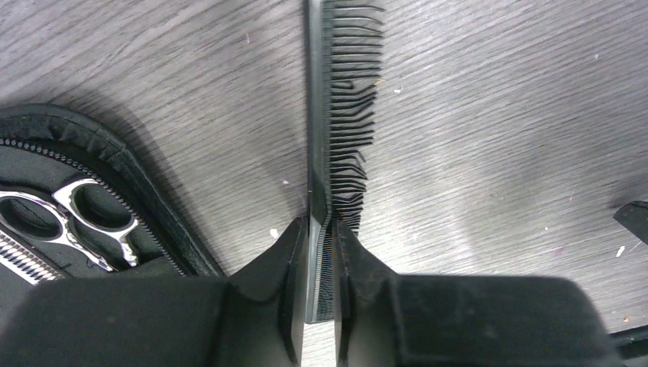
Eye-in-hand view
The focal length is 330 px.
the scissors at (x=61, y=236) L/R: Left.
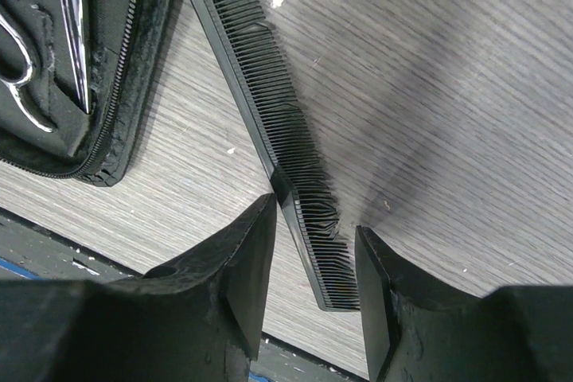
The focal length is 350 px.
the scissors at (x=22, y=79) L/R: Left.
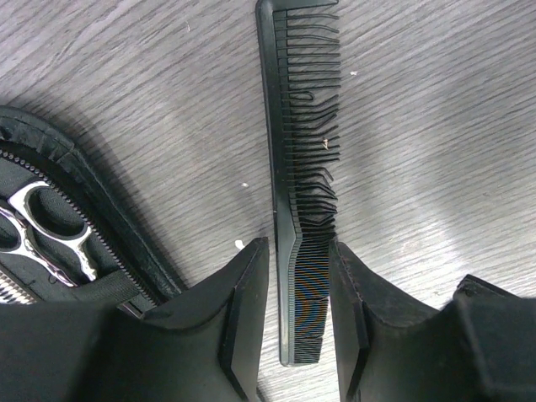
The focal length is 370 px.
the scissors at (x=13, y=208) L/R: Left.
